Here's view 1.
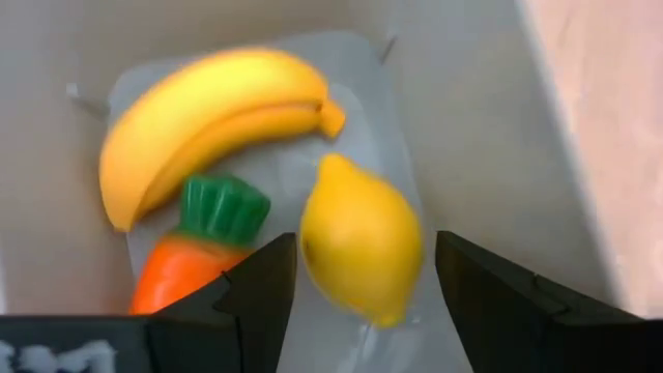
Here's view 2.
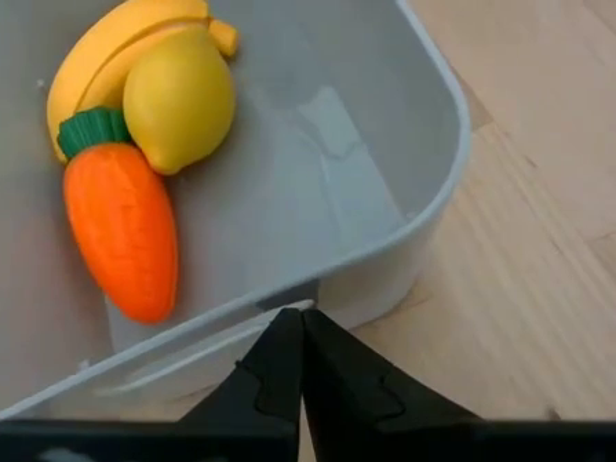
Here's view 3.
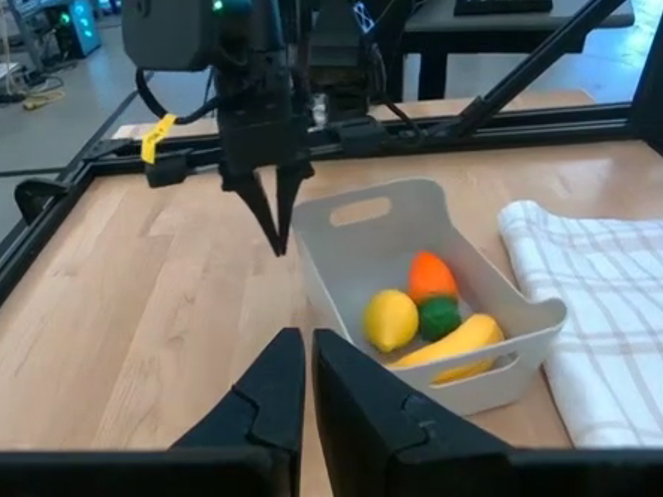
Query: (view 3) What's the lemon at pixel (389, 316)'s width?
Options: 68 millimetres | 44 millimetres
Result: 44 millimetres
